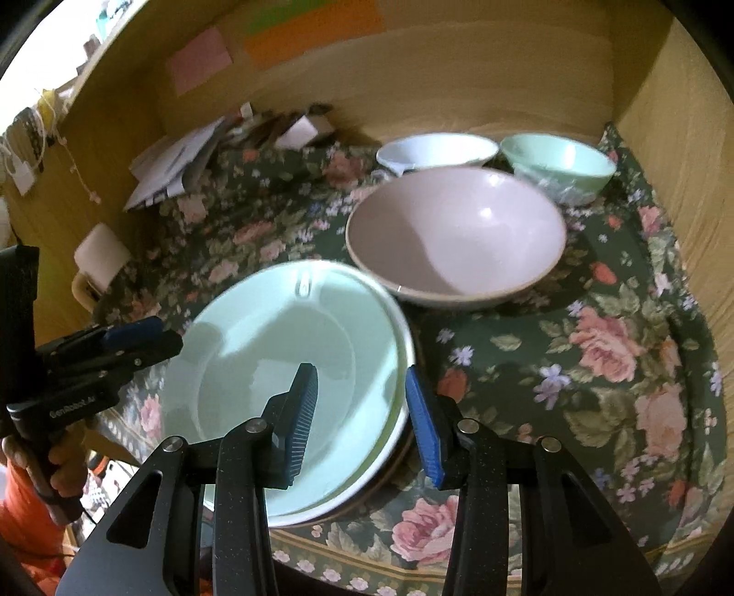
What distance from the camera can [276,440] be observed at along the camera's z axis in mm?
73

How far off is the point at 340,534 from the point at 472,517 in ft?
0.415

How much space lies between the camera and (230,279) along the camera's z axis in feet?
0.981

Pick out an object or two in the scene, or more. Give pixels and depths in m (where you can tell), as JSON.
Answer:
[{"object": "mint bowl", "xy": [560, 165]}, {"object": "mint-green plate", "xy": [285, 367], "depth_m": 0.197}, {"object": "floral cloth", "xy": [597, 344], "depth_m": 0.140}, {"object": "white plate", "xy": [407, 339], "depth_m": 0.161}, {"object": "large pink bowl", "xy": [459, 243], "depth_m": 0.225}, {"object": "white mug", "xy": [101, 257]}]

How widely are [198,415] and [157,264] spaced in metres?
0.322

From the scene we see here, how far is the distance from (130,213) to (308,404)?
1.651 ft

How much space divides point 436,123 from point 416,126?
29 millimetres

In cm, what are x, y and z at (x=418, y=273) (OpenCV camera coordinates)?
(4.5, -2.5, 21.6)

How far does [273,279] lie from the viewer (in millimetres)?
227

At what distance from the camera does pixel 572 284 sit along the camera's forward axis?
7.00 inches

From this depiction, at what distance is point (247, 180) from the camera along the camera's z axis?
331 mm

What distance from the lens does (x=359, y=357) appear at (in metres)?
0.175

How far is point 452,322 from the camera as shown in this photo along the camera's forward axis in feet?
0.615

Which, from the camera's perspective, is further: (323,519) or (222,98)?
(222,98)

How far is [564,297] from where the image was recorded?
0.566 ft

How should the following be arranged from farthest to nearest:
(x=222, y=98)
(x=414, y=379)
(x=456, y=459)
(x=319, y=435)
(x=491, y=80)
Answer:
(x=222, y=98)
(x=491, y=80)
(x=319, y=435)
(x=414, y=379)
(x=456, y=459)

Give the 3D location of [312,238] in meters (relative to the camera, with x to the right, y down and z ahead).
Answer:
(-0.051, -0.074, 0.299)
